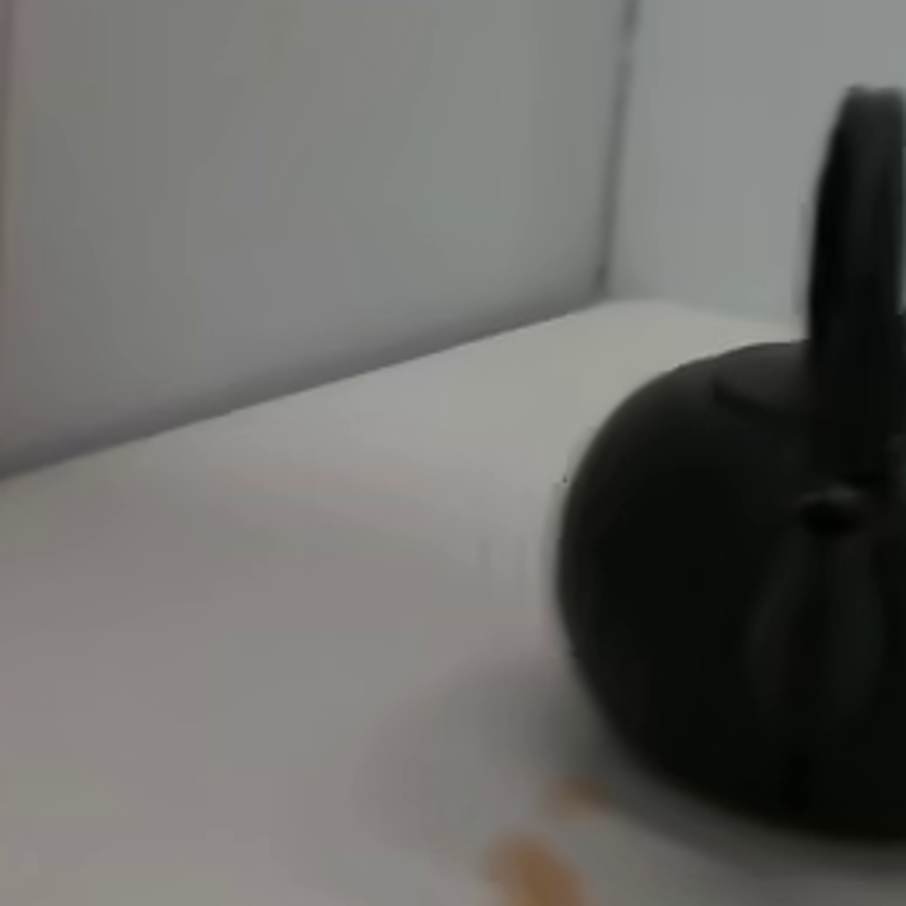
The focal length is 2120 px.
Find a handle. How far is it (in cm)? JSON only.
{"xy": [865, 225], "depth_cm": 41.9}
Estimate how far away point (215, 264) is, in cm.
72.7
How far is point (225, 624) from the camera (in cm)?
54.7
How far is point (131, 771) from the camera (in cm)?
46.1
